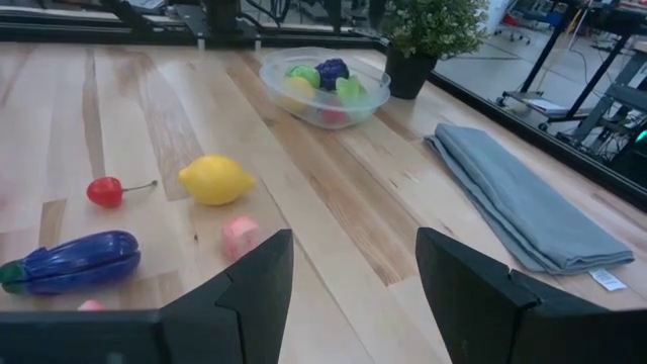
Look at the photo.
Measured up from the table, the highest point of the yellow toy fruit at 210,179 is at 4.0 cm.
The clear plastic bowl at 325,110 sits 41.4 cm from the camera.
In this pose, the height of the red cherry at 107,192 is 2.2 cm.
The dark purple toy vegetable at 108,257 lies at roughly 20.4 cm from the camera.
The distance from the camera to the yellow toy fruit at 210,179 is 26.7 cm.
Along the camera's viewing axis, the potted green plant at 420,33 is 46.8 cm out.
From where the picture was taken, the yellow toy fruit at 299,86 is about 42.5 cm away.
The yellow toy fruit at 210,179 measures 4.4 cm across.
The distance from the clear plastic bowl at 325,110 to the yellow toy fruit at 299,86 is 4.9 cm.
